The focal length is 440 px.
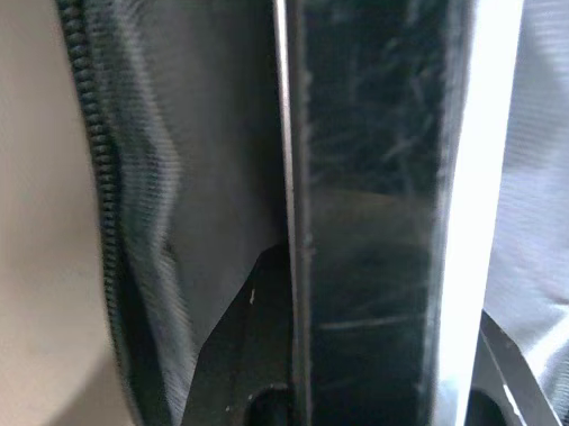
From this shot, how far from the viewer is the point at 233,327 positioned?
66mm

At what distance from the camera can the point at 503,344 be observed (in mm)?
67

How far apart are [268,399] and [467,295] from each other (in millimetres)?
29

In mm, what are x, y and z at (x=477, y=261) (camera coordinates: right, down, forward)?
(23, 6, 53)

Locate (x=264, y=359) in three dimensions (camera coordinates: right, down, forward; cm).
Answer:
(-0.3, 2.0, 6.1)

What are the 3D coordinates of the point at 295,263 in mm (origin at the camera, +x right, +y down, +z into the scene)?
(1, 6, 52)

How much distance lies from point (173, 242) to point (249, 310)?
0.024 m

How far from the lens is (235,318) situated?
0.067 metres

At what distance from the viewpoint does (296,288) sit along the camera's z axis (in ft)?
0.171

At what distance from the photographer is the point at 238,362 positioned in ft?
0.204

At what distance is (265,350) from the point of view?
0.204 feet

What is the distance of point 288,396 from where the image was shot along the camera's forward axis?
5.8 centimetres

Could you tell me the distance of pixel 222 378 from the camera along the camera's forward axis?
2.40 inches

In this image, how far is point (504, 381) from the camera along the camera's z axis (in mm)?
61
